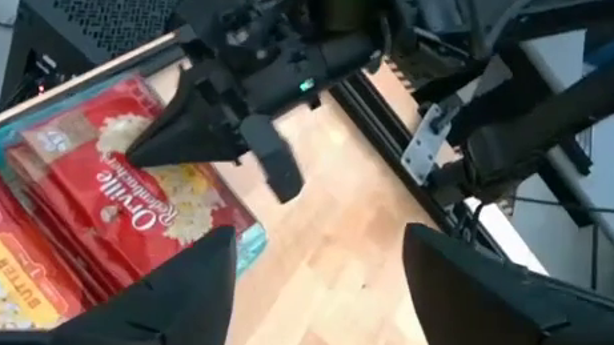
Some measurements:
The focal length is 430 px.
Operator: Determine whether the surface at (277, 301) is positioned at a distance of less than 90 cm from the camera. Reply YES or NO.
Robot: YES
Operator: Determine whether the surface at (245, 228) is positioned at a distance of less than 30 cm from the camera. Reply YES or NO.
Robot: NO
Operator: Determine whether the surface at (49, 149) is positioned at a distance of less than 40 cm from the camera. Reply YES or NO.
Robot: YES
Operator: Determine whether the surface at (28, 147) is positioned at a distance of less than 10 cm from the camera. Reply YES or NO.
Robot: NO
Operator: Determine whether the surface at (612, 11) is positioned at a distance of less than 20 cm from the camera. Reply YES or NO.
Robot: NO
